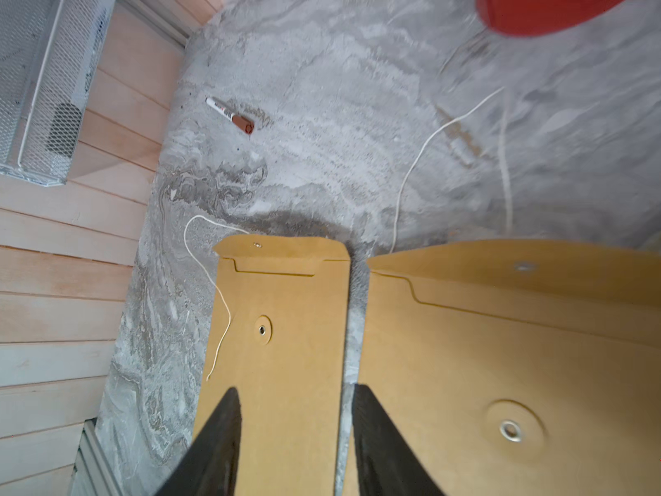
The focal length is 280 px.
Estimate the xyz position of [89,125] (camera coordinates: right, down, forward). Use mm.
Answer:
(-414, -196, 428)

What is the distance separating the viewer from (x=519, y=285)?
15.3 centimetres

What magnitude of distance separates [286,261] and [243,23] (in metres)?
0.365

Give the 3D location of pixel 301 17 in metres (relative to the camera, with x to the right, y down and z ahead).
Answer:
(-0.035, -0.251, 0.318)

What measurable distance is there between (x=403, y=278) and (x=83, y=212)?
539 mm

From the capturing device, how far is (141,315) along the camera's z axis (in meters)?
0.418

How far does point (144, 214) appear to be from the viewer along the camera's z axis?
0.507 metres

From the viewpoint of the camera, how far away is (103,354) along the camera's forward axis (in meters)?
0.480

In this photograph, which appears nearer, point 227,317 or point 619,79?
point 619,79

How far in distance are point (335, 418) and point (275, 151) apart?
0.797 ft

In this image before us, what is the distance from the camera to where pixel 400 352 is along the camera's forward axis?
0.183m

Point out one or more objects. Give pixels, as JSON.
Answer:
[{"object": "loose white string", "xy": [215, 286]}]

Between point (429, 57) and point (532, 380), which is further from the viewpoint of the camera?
point (429, 57)

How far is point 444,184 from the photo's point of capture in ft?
0.629

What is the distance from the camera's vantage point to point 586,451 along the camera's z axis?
0.133 m

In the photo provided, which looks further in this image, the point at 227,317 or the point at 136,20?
the point at 136,20

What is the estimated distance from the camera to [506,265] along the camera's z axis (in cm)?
15.5

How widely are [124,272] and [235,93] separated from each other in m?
0.379
